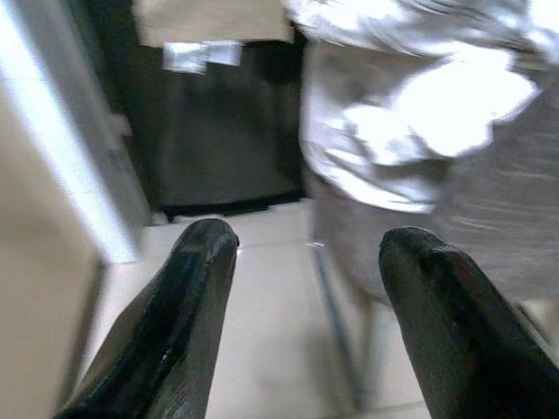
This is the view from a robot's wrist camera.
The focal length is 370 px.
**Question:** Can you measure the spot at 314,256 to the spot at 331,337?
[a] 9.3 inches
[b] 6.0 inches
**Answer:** [a] 9.3 inches

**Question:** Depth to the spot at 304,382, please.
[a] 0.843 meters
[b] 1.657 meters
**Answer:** [a] 0.843 meters

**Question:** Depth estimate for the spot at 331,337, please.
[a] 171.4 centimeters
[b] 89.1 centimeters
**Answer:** [b] 89.1 centimeters

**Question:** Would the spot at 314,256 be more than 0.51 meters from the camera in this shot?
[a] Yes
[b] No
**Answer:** [a] Yes

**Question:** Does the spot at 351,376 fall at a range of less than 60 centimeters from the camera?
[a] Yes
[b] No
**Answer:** [b] No

